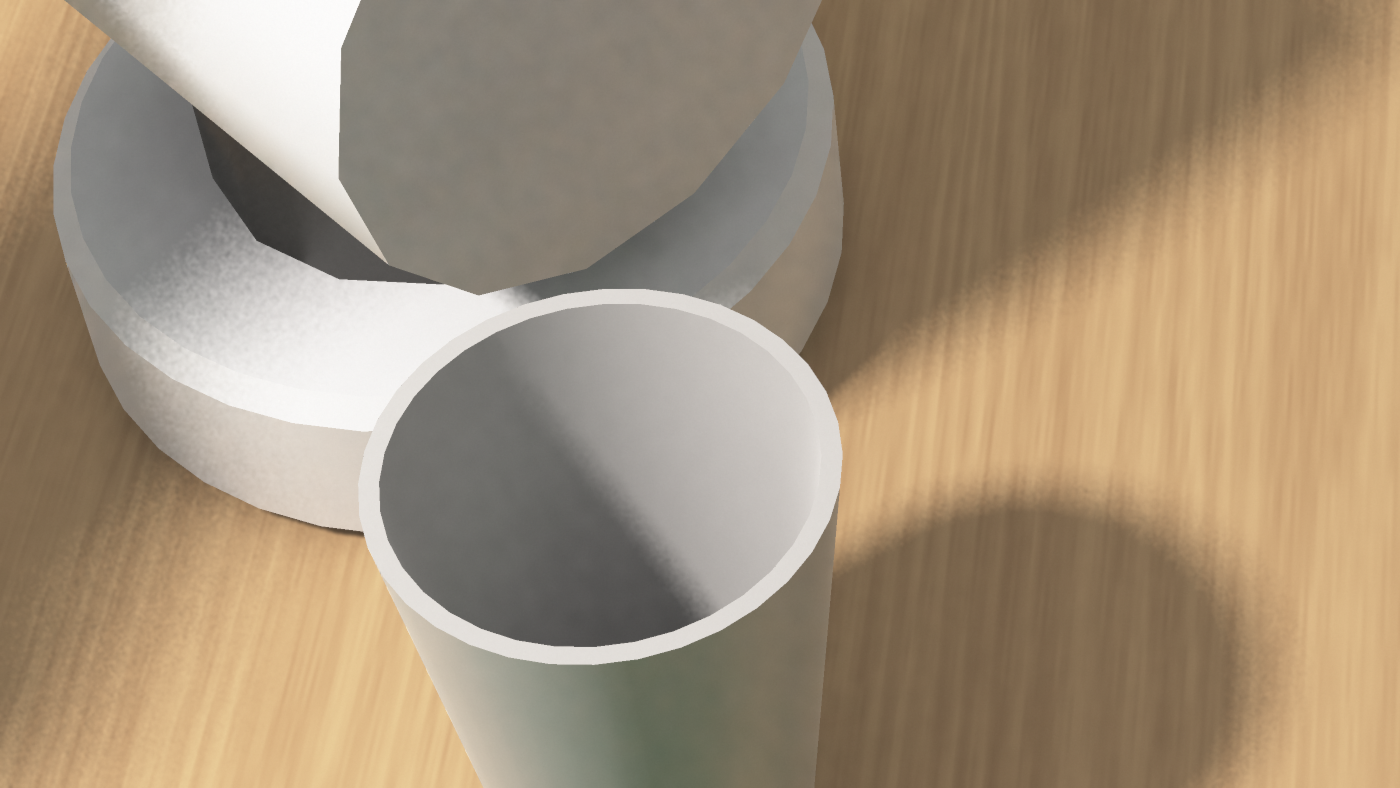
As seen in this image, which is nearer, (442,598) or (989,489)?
(442,598)

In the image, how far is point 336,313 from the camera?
2.026 feet

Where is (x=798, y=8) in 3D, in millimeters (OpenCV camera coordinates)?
(16, -63, 603)

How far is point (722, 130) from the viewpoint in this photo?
0.607m

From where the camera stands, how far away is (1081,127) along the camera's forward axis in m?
0.678

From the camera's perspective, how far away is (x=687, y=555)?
579 millimetres

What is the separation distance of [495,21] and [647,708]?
109 millimetres

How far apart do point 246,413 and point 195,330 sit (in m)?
0.018

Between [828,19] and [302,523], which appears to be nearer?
[302,523]

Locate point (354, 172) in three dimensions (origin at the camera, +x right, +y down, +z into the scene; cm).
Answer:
(-5.1, -3.3, 55.0)

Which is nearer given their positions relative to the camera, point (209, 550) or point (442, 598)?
point (442, 598)

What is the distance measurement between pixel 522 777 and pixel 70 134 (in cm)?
17.5

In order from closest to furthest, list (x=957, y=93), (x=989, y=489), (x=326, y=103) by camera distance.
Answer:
(x=326, y=103) → (x=989, y=489) → (x=957, y=93)

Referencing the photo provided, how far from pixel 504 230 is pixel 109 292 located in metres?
0.083

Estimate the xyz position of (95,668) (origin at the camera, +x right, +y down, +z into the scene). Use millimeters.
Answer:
(-100, 46, 618)

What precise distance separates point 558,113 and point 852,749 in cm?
11.2

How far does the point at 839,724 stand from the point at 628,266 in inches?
3.33

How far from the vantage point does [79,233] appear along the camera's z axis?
0.636 metres

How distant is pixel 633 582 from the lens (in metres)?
0.584

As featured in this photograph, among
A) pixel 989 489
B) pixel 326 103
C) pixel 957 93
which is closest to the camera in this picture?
pixel 326 103

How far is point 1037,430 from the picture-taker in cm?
63.2

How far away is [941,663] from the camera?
602mm

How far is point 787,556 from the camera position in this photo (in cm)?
51.2
